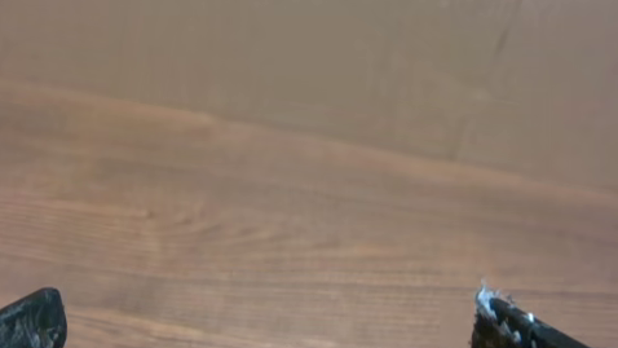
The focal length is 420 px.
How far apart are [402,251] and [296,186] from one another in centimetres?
13.8

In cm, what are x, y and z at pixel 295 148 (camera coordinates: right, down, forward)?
(-2.0, -3.6, 58.1)

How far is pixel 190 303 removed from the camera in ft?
1.013

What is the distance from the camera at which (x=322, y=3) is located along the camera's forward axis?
0.551m

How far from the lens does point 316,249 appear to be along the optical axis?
401mm

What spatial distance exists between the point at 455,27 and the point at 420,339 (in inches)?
16.64

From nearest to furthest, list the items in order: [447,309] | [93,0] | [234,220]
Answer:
[447,309], [234,220], [93,0]

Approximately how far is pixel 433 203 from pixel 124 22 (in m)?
0.468

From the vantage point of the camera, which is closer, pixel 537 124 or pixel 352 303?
pixel 352 303

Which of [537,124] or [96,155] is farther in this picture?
[537,124]

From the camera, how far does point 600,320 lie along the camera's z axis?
41.3 cm

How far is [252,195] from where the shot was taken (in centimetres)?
45.3

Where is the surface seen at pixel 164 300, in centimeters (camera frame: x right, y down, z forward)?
(-10.7, 9.4, 30.5)

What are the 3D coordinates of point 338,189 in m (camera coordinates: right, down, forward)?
(0.034, 0.018, 0.507)

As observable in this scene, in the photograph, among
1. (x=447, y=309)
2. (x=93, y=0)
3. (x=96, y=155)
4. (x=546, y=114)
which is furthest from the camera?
(x=546, y=114)

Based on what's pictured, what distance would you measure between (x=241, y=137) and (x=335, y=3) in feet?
0.713

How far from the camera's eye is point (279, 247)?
390mm

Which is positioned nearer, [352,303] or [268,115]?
[352,303]

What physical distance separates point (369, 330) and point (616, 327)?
24.9 cm

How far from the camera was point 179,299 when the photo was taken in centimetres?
30.9

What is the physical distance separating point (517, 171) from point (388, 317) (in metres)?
0.450

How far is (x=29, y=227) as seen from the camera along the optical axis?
331mm

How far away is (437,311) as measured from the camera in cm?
36.9
